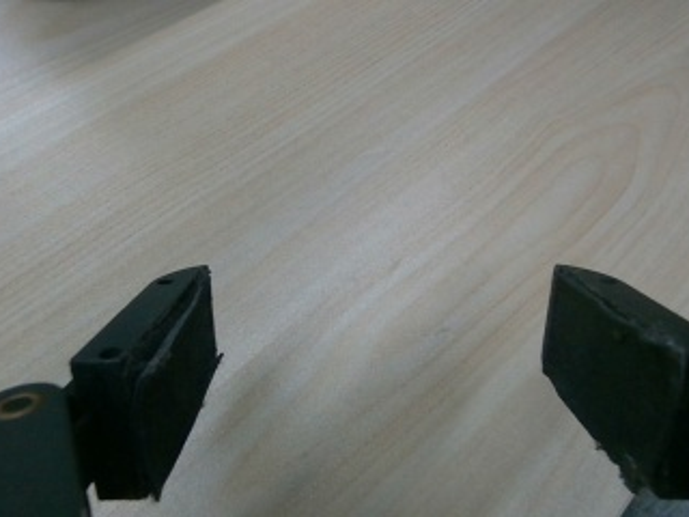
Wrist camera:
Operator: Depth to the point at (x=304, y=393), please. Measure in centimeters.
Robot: about 11.9 centimeters
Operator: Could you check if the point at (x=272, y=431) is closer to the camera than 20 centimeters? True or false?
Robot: true
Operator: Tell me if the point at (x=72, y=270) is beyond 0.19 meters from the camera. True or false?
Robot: false
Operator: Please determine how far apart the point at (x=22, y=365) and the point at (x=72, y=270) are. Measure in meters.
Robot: about 0.028 meters
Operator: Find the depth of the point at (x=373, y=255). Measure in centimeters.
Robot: about 13.8 centimeters
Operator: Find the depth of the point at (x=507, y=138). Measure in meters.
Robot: about 0.160 meters
